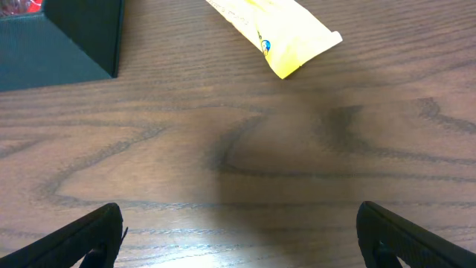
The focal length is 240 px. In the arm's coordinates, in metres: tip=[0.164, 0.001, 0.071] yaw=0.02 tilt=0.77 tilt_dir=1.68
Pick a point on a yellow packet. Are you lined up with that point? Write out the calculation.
Yellow packet: pixel (286, 33)
Going straight down, the gripper lands at: (245, 219)
Error right in the picture: about 0.034 m
Error up in the picture: about 0.136 m
Picture right, in the arm's axes = (cos(yaw), sin(yaw)) = (cos(0.02), sin(0.02)) = (1.000, 0.020)
Picture up, in the arm's axes = (-sin(yaw), cos(yaw)) = (-0.020, 1.000)
Move = error right * picture right + error up * picture up = 0.034 * (1.000, 0.020) + 0.136 * (-0.020, 1.000) = (0.031, 0.137) m
Target = tip + move = (0.164, 0.001) + (0.031, 0.137) = (0.195, 0.138) m
Length of the move = sqrt(0.031^2 + 0.137^2) = 0.140 m
Lined up (within 0.02 m)? 0.140 >= 0.02, so no
